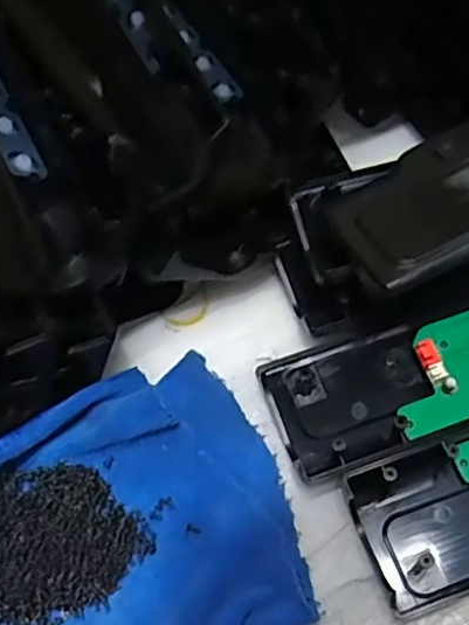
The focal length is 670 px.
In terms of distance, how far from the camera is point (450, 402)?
303 millimetres

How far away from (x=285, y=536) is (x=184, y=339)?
0.117 metres

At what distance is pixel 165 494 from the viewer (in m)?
0.301

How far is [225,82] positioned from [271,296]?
0.114 m

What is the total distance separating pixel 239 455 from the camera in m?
0.307

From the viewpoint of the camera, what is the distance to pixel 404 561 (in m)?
0.275

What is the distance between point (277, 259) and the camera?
14.04 inches

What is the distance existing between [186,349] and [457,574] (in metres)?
0.172

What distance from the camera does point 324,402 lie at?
0.322 meters

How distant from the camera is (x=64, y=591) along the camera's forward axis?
279 millimetres

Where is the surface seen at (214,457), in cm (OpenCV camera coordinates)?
(-0.9, 6.8, 30.4)

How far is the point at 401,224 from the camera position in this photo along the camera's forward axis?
12.02 inches

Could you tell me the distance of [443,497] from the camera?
0.947ft

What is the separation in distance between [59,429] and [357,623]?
15.9 centimetres

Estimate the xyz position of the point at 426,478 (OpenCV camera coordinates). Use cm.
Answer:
(8.9, 7.7, 29.4)

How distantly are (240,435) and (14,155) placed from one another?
155 millimetres

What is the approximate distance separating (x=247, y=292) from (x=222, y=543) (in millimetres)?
136

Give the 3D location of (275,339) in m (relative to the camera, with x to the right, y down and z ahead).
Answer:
(0.022, 0.016, 0.346)
